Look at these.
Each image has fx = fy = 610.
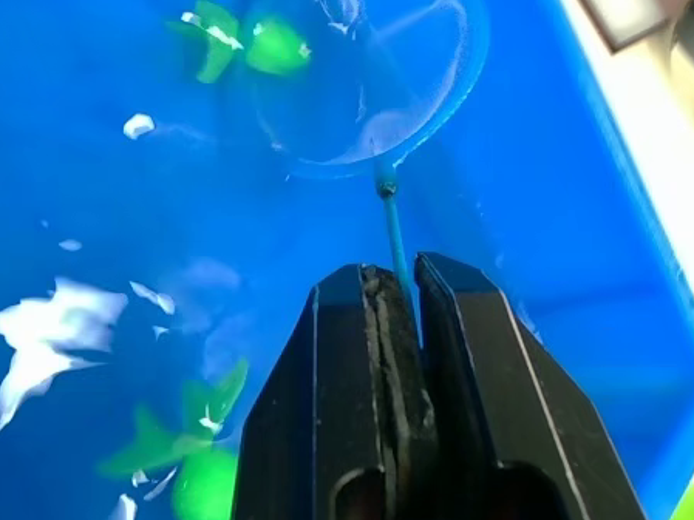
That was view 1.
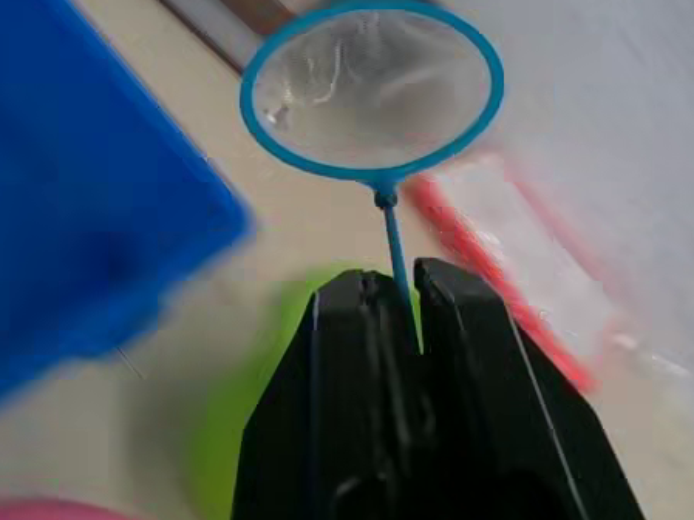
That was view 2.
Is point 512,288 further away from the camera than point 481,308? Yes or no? yes
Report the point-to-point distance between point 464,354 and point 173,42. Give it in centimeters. 40.7
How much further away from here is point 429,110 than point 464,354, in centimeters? 10.4
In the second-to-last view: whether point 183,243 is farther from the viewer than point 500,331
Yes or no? yes
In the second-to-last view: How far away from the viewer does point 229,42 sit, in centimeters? 17.8
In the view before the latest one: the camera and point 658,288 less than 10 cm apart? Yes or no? no
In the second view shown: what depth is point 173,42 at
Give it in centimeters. 41.6
